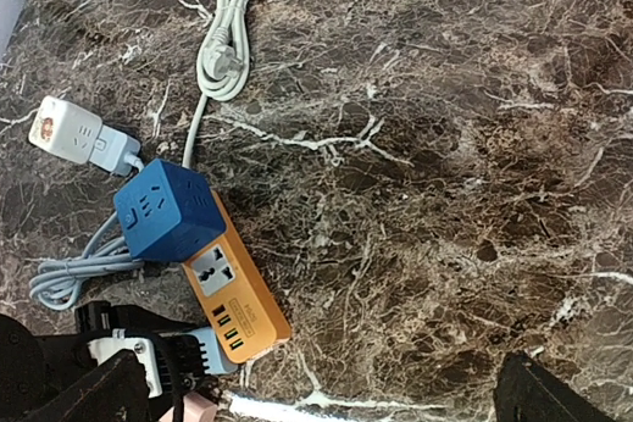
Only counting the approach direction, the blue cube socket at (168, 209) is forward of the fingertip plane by 7.2 inches.
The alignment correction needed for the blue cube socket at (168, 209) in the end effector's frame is 4.4 inches to the left and 2.4 inches down.
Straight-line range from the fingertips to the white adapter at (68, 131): 15.7 inches.
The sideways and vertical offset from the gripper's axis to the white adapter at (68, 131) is 10.4 inches to the left and 1.6 inches down.
